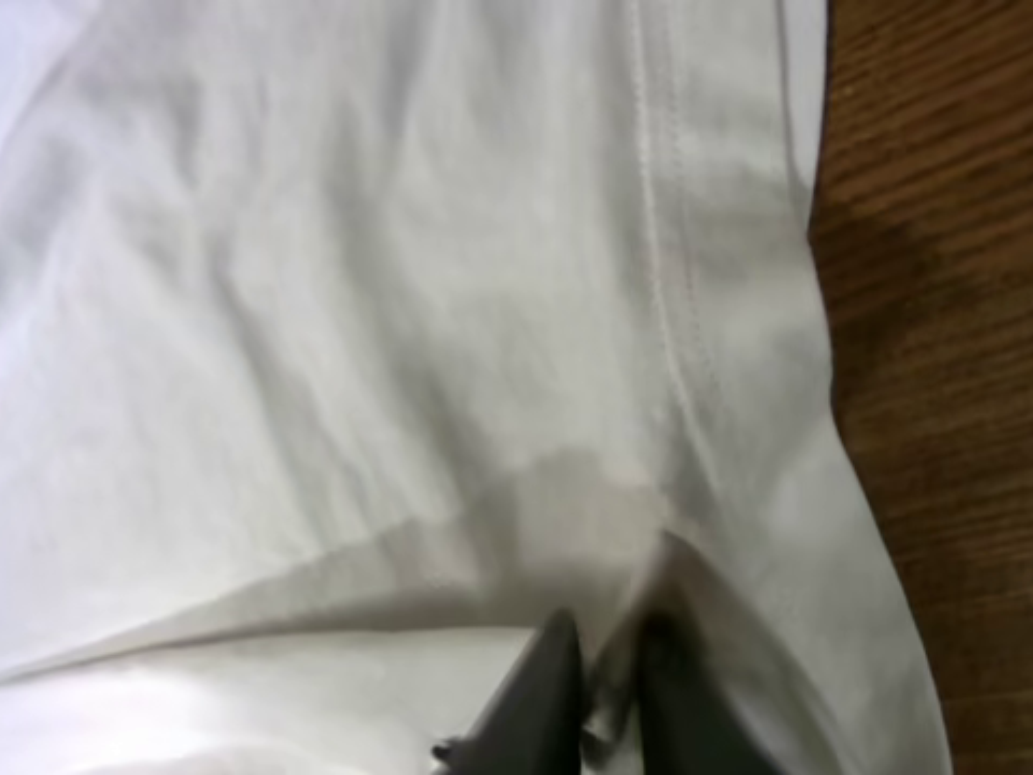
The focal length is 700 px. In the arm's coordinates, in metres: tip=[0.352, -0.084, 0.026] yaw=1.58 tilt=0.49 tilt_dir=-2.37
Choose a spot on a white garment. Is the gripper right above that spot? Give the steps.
White garment: at (384, 323)
Spot straight below the gripper: (691, 560)
Error right in the picture ≈ -0.070 m
Error up in the picture ≈ 0.043 m
Picture right, in the arm's axes = (cos(yaw), sin(yaw)) = (cos(1.58), sin(1.58)) = (-0.009, 1.000)
Picture up, in the arm's axes = (-sin(yaw), cos(yaw)) = (-1.000, -0.009)
Move = error right × picture right + error up × picture up = -0.070 × (-0.009, 1.000) + 0.043 × (-1.000, -0.009) = (-0.042, -0.070) m
Goal = tip + move = (0.352, -0.084) + (-0.042, -0.070) = (0.310, -0.154) m
Distance to move = √((-0.042)² + (-0.070)²) = 0.082 m
Lined up (within 0.02 m)? 0.082 ≥ 0.02, so no
